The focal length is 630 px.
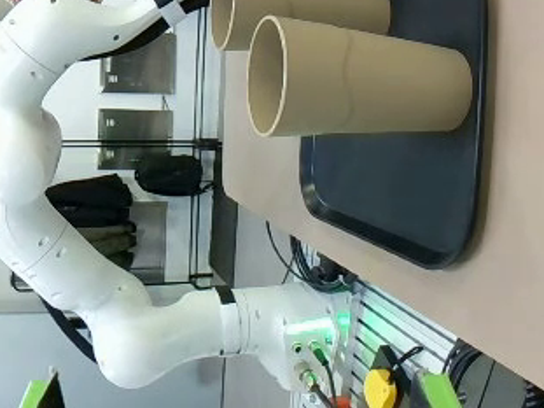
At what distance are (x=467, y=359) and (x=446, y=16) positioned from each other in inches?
15.00

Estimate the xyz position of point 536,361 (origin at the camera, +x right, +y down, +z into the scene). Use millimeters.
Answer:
(183, 107, 401)

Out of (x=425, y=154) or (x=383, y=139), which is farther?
(x=383, y=139)

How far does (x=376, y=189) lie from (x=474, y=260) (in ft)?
0.54

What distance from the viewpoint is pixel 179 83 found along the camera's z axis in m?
4.21

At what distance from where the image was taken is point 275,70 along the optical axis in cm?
48.0

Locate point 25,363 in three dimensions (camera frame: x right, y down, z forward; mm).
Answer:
(-1659, 1082, 3969)

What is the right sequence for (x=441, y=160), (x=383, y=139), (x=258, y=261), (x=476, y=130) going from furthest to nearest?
(x=258, y=261) > (x=383, y=139) > (x=441, y=160) > (x=476, y=130)

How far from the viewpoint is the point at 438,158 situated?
20.27 inches

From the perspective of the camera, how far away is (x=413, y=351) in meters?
0.81

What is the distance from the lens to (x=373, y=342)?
915 millimetres

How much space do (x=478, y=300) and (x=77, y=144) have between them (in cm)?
389.9

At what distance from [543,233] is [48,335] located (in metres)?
4.05

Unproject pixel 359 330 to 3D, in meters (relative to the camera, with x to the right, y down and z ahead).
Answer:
(0.136, 0.192, 0.953)

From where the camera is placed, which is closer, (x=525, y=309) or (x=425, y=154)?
(x=525, y=309)

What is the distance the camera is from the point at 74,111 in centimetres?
403.3

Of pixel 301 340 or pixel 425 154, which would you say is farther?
pixel 301 340

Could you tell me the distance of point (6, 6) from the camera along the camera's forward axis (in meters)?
3.93

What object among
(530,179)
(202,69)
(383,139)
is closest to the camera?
(530,179)

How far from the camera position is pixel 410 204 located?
1.834ft

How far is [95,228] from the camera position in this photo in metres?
3.88

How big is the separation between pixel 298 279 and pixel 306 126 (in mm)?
703

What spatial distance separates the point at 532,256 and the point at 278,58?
0.775 feet
